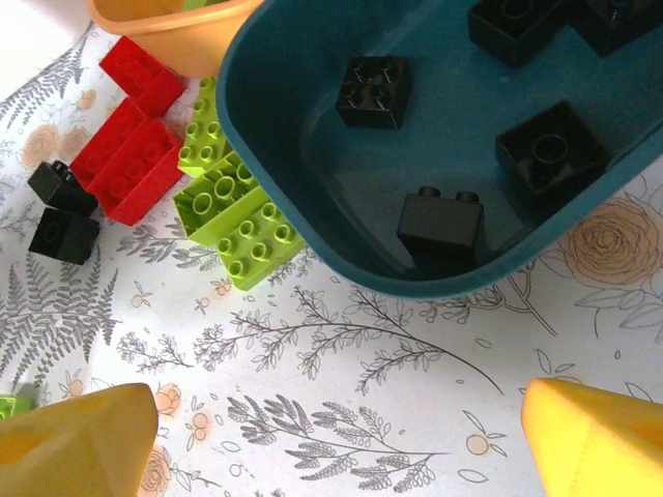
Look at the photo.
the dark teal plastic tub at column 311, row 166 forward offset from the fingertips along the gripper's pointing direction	153 mm
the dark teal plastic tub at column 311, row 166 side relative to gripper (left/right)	left
